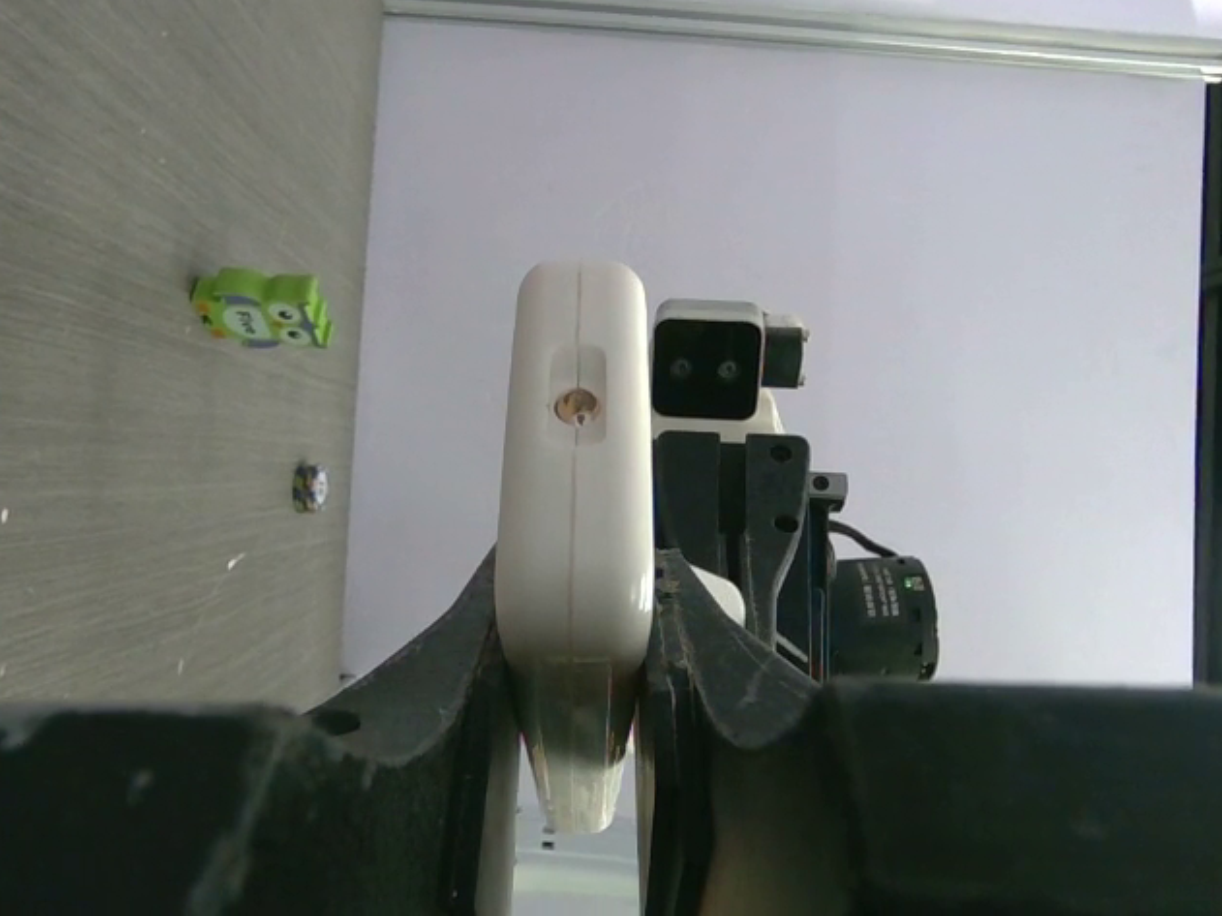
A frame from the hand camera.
Figure out the length of the green toy.
=> 7.3 cm
Need depth of the green toy from the camera.
=> 47.8 cm
